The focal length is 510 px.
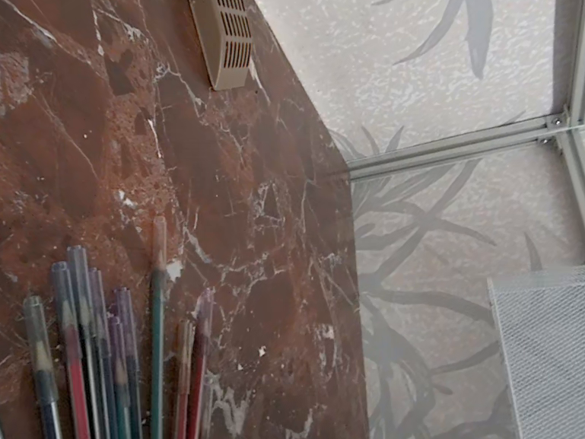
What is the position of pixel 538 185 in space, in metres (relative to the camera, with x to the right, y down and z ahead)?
(0.412, -0.056, 0.937)

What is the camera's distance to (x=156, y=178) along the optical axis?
355mm

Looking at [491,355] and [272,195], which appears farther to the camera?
[491,355]

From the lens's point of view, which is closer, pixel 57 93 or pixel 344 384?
pixel 57 93

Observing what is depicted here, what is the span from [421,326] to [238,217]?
544 millimetres

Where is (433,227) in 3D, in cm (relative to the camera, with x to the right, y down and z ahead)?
(24.8, 1.2, 97.5)

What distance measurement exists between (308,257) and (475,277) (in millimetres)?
390

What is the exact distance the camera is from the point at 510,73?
0.845m

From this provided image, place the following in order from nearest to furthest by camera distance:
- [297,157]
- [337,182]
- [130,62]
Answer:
1. [130,62]
2. [297,157]
3. [337,182]

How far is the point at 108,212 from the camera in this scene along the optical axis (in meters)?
0.299

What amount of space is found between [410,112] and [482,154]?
16.8cm

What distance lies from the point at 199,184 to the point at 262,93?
216 mm

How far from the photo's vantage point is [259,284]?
503mm

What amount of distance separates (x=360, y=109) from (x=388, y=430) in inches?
19.89

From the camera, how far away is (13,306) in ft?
0.738

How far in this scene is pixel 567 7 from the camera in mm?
735

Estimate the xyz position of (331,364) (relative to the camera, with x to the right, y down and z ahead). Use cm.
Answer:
(4.5, 17.6, 68.3)

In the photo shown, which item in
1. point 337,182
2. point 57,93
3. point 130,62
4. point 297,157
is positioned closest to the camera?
point 57,93

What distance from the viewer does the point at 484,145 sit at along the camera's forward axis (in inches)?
38.24

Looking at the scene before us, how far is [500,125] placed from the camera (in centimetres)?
96.8

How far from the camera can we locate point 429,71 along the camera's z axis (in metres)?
0.834

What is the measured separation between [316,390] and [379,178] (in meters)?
0.525

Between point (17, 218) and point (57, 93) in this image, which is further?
point (57, 93)
